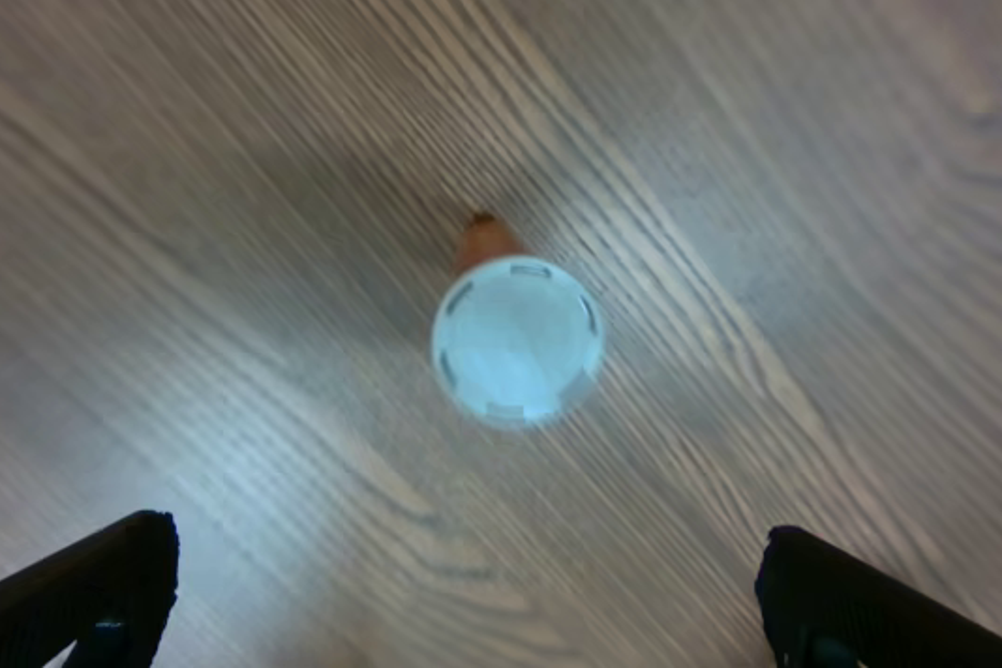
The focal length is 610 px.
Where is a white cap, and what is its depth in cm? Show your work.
Pixel: (520, 327)
Opposite edges: (440, 379), (594, 302)
Size in the image = √((594 - 440)² + (379 - 302)²) = 172 px
Real size ≈ 3.5 cm
Depth = focal length × real size / size in the image = 610 × 3.5 / 172 = 12.4 cm
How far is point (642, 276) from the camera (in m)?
0.253
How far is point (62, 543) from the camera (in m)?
0.286
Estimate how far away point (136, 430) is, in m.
0.271
